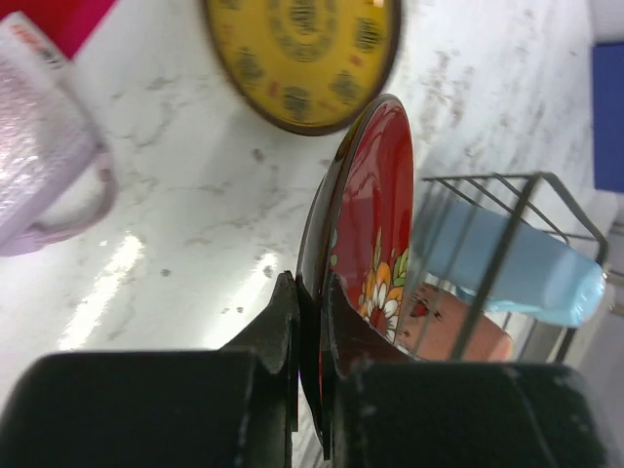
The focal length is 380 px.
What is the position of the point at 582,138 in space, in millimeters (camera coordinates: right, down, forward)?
(409, -149, 584)

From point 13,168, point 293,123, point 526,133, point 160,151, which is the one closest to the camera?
point 13,168

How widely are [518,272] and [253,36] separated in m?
0.261

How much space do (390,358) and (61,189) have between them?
196 mm

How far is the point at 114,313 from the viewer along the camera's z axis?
22.1cm

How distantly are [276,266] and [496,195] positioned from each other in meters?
0.316

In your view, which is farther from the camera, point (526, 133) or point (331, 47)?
point (526, 133)

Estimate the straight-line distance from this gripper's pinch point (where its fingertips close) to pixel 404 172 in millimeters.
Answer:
98

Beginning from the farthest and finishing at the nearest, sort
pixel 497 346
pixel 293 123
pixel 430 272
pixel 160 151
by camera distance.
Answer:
1. pixel 430 272
2. pixel 497 346
3. pixel 293 123
4. pixel 160 151

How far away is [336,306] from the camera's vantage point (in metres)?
0.106

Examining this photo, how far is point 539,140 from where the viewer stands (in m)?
0.495

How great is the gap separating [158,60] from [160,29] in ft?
0.050

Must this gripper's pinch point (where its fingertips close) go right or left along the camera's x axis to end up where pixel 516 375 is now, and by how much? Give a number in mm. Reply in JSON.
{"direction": "right", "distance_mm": 19}

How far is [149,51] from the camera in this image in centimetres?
19.4

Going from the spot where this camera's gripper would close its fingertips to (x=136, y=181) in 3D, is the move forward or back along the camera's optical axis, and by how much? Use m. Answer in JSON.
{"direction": "forward", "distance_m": 0.059}

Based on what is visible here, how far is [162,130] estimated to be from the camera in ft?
0.685

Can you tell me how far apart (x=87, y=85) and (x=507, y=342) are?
34.2cm

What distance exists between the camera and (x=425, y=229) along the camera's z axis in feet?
1.271

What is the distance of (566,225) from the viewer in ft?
2.132

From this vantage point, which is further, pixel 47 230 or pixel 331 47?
pixel 331 47

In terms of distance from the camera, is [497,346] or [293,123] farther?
[497,346]

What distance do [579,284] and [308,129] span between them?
0.929 feet

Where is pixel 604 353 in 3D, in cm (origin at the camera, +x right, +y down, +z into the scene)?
(59.6, 24.6, 78.7)

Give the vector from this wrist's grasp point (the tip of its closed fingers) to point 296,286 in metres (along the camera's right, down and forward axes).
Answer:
(-0.005, -0.002, -0.022)

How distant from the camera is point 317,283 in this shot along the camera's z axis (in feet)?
0.386

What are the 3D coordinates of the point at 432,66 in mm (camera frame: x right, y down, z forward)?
(99, -146, 328)

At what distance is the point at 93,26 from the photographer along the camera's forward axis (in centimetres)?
17.7
